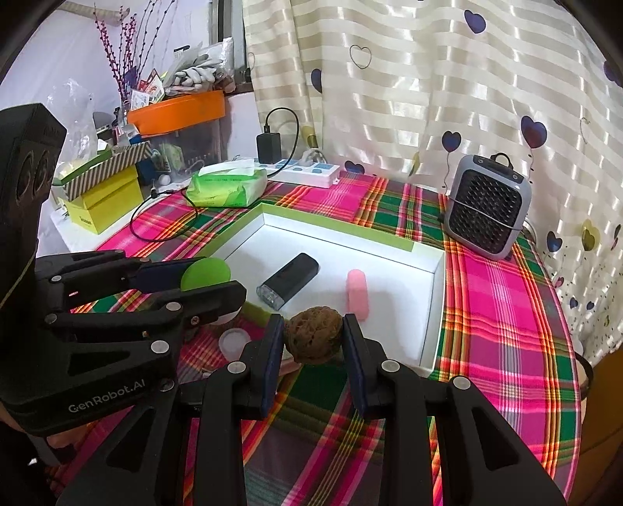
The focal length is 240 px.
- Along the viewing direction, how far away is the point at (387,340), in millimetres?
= 197
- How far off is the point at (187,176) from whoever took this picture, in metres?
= 0.525
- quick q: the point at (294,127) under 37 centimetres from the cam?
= no
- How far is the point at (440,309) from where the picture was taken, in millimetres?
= 181
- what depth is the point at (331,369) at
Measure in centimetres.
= 17.9
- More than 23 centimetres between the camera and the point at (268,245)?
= yes
